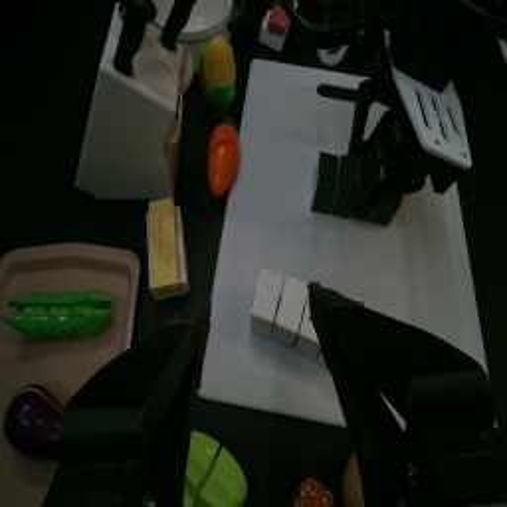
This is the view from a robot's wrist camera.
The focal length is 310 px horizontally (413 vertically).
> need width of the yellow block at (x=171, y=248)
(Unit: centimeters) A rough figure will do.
3 cm
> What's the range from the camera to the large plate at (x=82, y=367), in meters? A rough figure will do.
It's about 0.28 m away.
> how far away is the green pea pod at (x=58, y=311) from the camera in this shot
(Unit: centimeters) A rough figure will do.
Depth: 28 cm.
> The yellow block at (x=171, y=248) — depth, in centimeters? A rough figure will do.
Approximately 30 cm.
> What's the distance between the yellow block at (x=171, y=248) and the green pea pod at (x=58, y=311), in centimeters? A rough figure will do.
Just about 11 cm.
